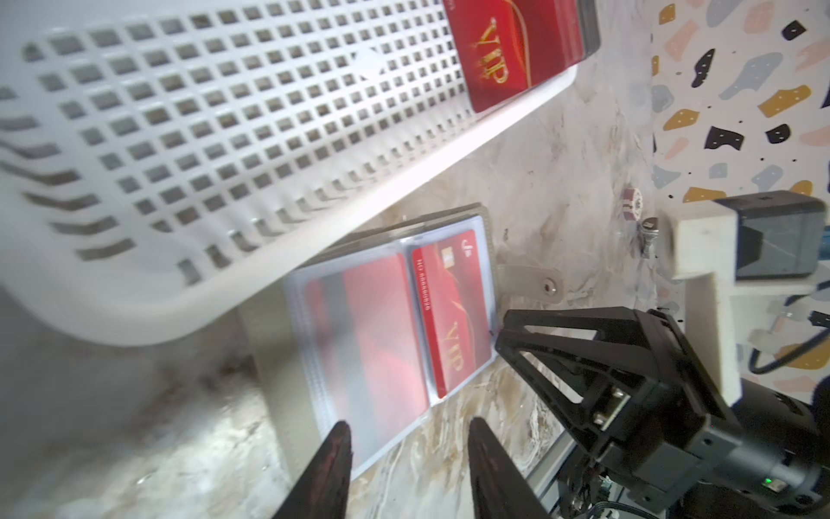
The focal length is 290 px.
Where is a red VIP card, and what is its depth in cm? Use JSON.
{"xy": [445, 262], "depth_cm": 18.4}
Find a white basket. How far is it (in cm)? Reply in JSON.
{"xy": [211, 134], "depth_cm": 10.9}
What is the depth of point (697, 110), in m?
0.442
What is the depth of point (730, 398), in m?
0.142
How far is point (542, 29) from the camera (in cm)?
14.8
